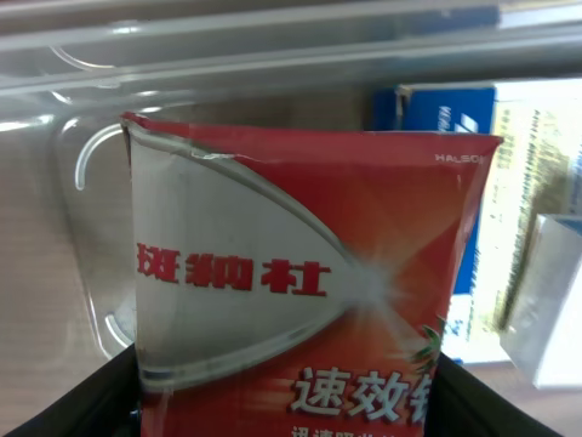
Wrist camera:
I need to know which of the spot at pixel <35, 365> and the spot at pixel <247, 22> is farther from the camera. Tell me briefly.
Probably the spot at pixel <35, 365>.

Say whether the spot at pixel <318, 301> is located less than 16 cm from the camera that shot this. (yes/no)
Yes

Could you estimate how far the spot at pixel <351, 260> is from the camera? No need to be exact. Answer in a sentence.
It's 7 cm away.

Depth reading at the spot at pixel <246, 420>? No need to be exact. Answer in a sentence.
Its depth is about 7 cm.

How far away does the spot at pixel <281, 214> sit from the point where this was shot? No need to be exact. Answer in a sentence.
It's 7 cm away.

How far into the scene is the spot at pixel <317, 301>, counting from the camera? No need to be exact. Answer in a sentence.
The spot at pixel <317, 301> sits about 7 cm away.

